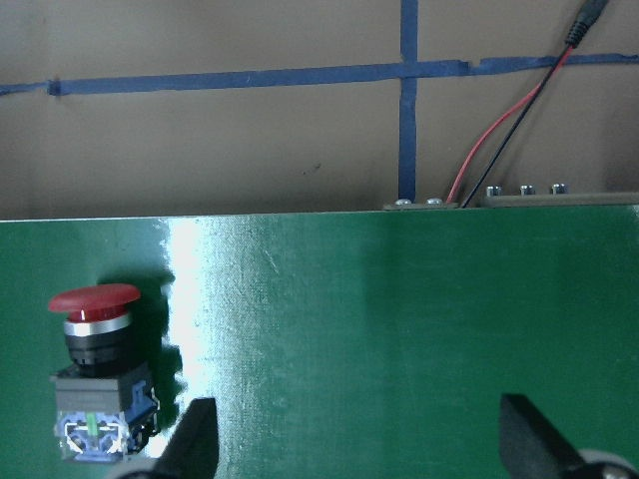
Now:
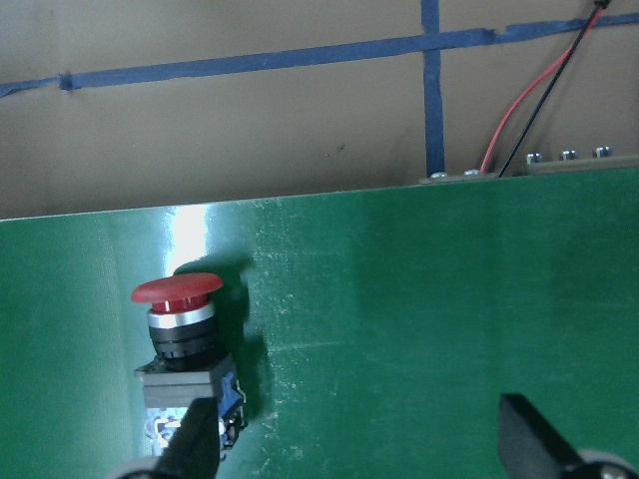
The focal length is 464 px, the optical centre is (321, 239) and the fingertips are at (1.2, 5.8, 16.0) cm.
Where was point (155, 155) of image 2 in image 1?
[136, 164]
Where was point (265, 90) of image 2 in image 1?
[247, 107]
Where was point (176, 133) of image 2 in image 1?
[158, 144]
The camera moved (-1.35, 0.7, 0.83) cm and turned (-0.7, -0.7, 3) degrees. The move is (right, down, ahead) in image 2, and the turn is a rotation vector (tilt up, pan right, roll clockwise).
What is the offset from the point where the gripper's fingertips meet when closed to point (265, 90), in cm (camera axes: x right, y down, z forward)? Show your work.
In image 1: (247, 107)
Lens distortion: small
With the camera's turn undone = (247, 107) rotated by (0.7, 0.7, -3) degrees = (246, 105)
Parallax in x = 246 − 265 = -19 px
Pixels from centre = 246 − 321 = -75 px
Depth = (focal length × move right − pixels from centre × move ahead) / parallax = (464 × (-1.35) − (-75) × 0.83) / (-19) = (-626.4 − (-62.25)) / (-19) = -564.15 / (-19) = 29.7 cm
Right of the camera = (x − centre x) × depth / focal length = (265 − 321) × 29.7 / 464 = -3.6 cm
Down from the camera = (y − centre y) × depth / focal length = (90 − 239) × 29.7 / 464 = -9.5 cm
From the fingertips = (right, down, depth) − fingertips = (-3.6, -9.5, 29.7) − (1.2, 5.8, 16.0) = (-4.8, -15.3, 13.7) cm
If I closed now, would that point be between the fingertips? no
